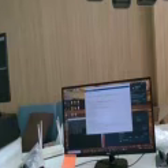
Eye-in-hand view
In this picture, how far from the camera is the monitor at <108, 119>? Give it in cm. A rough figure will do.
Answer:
roughly 109 cm
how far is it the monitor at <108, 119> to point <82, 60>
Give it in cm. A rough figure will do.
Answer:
roughly 180 cm
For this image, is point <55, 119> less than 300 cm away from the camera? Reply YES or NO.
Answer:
YES
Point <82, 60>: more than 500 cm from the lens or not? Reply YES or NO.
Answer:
NO
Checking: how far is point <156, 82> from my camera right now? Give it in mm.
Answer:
roughly 2540 mm
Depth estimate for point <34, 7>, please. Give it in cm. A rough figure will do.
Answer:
roughly 292 cm
